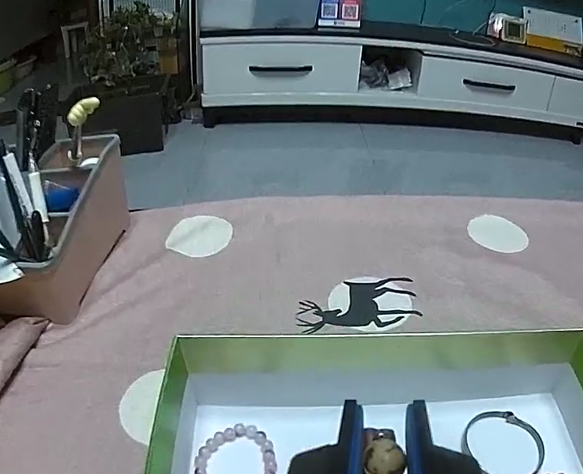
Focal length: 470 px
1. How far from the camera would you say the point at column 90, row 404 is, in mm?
Maybe 316 mm.
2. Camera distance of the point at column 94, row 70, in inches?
That's 67.7 in.
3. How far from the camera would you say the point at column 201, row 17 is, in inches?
About 63.0 in from the camera.
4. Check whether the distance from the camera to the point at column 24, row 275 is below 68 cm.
Yes
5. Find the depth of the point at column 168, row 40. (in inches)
68.9 in.
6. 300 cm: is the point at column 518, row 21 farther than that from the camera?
No
